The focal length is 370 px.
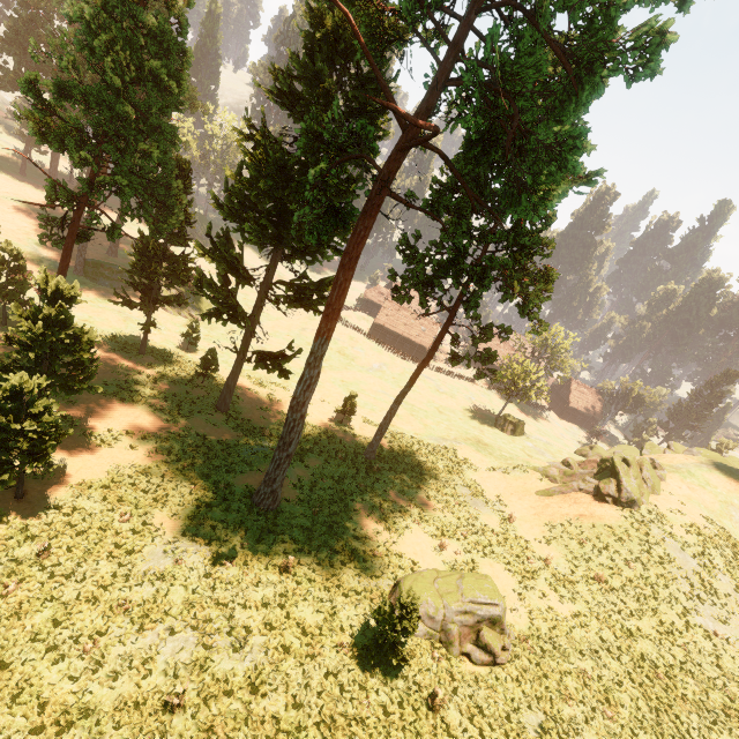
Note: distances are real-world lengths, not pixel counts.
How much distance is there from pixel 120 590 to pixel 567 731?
18124 millimetres

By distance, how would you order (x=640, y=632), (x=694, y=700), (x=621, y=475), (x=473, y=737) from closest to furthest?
(x=473, y=737)
(x=694, y=700)
(x=640, y=632)
(x=621, y=475)

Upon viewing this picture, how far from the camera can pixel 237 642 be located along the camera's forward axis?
12.9 meters

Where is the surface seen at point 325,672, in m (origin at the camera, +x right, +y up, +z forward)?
(-1.57, -10.68, 13.02)

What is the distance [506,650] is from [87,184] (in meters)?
30.8

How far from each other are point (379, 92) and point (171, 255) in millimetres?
20813

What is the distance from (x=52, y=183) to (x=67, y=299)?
5.62 metres

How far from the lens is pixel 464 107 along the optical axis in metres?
12.7

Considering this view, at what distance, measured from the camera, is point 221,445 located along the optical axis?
84.4 feet

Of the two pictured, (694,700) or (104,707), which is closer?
(104,707)

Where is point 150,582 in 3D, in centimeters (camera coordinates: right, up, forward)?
(-852, -829, 1438)

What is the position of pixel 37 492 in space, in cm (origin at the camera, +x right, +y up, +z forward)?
(-1501, -556, 1670)

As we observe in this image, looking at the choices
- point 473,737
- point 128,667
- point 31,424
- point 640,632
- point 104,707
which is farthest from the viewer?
point 640,632

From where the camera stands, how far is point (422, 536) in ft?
76.7

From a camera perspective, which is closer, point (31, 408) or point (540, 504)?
point (31, 408)

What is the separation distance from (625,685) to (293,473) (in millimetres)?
20332

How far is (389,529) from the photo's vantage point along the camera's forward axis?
22938mm

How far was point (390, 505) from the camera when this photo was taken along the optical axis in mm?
25281

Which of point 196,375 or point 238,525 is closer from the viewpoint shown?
point 238,525

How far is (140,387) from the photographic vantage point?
27.6 m

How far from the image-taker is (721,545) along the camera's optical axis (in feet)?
80.4

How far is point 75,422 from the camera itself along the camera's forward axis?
70.5 feet

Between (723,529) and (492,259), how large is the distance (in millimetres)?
26455
